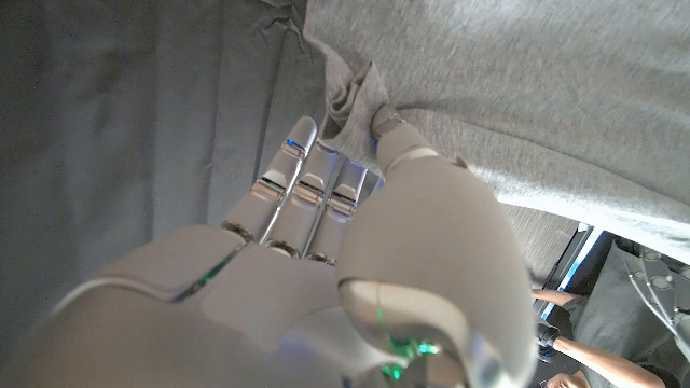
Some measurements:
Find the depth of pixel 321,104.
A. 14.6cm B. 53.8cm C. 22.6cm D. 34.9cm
B
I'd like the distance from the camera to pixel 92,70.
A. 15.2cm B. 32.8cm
B
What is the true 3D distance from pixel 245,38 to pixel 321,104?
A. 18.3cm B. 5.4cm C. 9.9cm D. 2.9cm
A
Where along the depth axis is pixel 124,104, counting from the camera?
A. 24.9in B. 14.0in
B
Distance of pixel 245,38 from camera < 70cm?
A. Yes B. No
A
